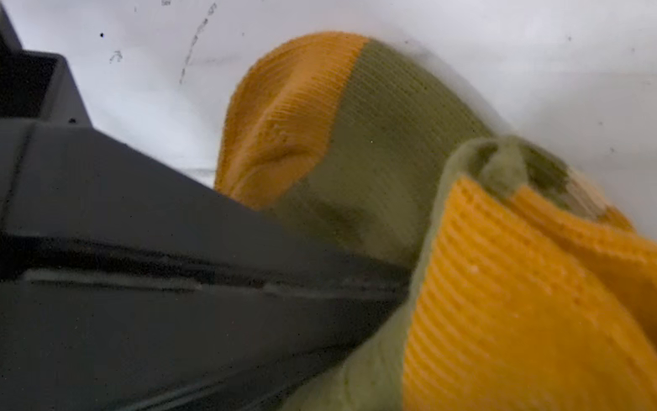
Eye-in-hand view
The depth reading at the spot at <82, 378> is 94 millimeters.
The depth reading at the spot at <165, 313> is 100 millimeters.
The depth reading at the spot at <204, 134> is 208 millimeters.
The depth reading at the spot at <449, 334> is 83 millimeters.
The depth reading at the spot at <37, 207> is 99 millimeters.
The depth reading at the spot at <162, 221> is 105 millimeters.
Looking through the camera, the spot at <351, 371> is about 107 millimeters away.
